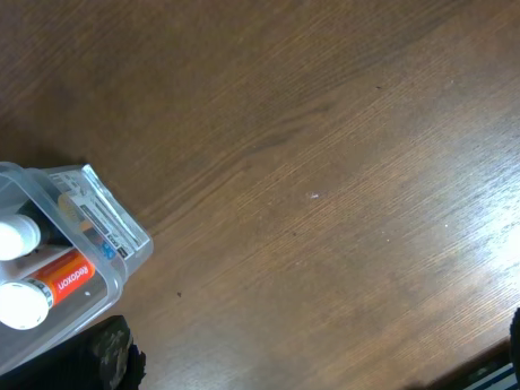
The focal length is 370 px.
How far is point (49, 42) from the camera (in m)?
0.330
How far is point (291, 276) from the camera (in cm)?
38.1
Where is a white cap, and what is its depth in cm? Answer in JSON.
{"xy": [9, 236], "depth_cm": 25.2}
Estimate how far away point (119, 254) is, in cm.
30.5
